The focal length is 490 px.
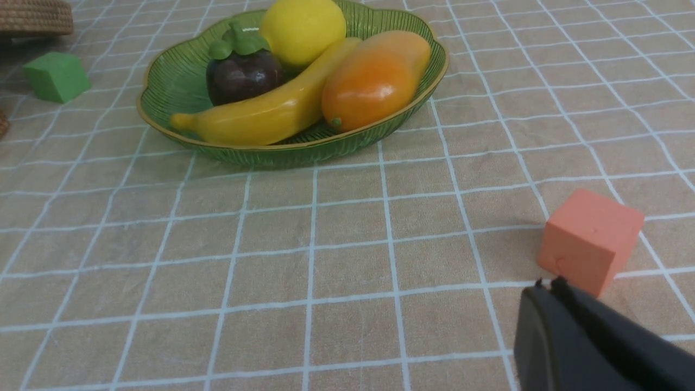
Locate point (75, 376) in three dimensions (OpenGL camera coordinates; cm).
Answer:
(-14.4, -8.8, -25.2)

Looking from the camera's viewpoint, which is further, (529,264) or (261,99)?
(261,99)

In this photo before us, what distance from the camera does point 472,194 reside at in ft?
1.05

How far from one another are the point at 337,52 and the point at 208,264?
7.79 inches

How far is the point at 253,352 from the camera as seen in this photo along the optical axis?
25.2 centimetres

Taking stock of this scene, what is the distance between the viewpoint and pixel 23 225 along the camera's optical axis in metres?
0.34

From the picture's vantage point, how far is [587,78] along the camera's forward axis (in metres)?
0.41

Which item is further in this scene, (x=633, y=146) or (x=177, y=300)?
(x=633, y=146)

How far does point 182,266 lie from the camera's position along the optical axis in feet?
0.98

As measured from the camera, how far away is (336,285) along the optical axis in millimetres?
279

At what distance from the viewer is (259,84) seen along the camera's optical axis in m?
0.37

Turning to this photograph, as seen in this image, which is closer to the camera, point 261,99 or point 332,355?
point 332,355

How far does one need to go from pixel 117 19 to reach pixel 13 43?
124 millimetres

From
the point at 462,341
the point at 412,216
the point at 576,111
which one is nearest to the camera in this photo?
the point at 462,341

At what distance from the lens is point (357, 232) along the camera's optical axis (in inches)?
12.08

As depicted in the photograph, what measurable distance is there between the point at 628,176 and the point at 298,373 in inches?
9.39

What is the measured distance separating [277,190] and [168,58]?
0.18 metres

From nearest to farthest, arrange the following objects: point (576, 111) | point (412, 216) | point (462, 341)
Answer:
point (462, 341)
point (412, 216)
point (576, 111)

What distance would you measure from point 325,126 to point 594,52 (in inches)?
9.88

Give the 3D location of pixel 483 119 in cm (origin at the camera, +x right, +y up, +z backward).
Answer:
(9.7, 6.6, -38.3)

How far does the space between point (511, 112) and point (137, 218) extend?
28.6 cm

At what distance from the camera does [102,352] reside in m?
0.26

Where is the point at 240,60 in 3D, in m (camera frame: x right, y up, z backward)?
(-0.089, 0.109, -0.374)
